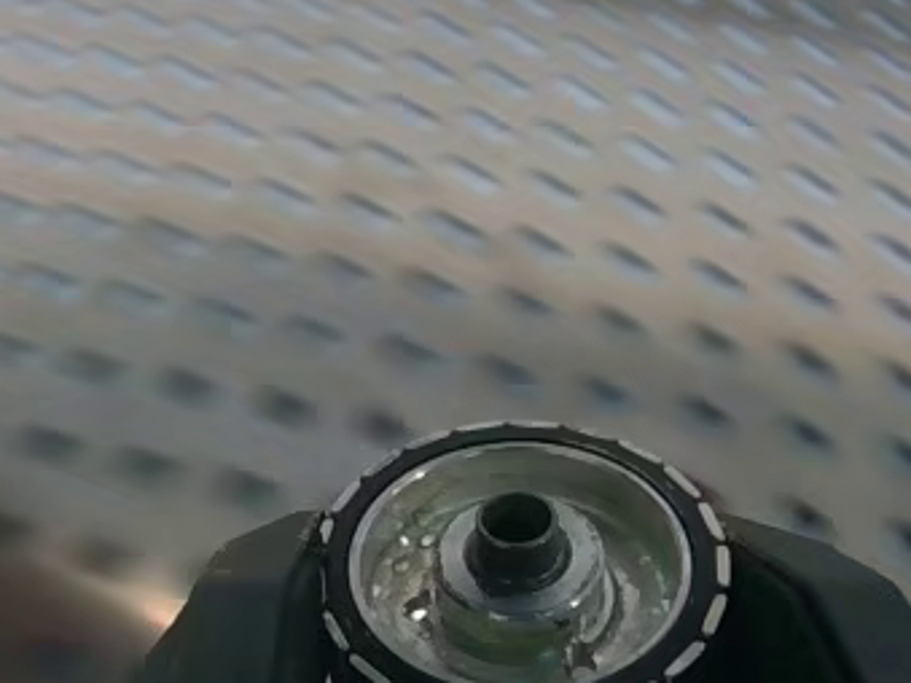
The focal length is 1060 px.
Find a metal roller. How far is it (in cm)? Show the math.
Pixel: (525, 592)
Opposite edges: (331, 638), (710, 638)
Apparent size = 710 - 331 = 379 px
Physical size: about 3.0 cm
Distance = focal length * physical size / apparent size = 1060 * 3.0 / 379 = 8.4 cm
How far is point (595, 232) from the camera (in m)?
0.202
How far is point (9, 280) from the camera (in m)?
0.185
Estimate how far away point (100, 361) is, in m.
0.174
